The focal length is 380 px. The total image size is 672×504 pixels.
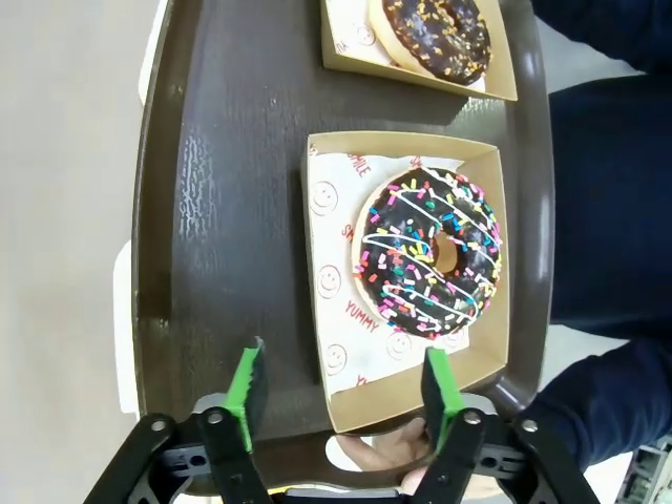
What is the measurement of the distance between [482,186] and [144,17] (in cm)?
39.3

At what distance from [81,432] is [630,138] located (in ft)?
2.168

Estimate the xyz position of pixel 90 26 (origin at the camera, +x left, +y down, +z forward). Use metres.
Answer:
(0.271, -0.257, 0.298)

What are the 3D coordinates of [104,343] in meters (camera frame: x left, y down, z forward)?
(0.234, 0.085, 0.328)

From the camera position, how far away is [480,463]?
0.090 metres

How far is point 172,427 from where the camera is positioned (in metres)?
0.089

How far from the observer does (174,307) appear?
173mm

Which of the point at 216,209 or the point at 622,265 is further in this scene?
the point at 622,265

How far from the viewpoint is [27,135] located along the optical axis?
0.282m

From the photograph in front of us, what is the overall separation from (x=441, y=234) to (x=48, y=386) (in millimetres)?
397

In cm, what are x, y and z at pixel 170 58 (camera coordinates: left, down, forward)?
(8.0, -9.8, 15.4)

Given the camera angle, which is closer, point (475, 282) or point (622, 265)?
point (475, 282)

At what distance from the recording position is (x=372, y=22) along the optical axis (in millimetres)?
193

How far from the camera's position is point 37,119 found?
28.5 centimetres

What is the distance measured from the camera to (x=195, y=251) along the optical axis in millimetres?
176

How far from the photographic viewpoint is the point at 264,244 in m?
0.191

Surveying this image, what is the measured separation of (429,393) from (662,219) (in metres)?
0.340

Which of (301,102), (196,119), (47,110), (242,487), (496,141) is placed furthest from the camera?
(47,110)

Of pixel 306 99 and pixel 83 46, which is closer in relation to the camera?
pixel 306 99

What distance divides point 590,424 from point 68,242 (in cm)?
51.0

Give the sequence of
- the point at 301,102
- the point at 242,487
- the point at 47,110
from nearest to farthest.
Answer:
1. the point at 242,487
2. the point at 301,102
3. the point at 47,110

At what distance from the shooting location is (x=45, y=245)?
0.981 ft

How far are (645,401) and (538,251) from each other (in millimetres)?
200
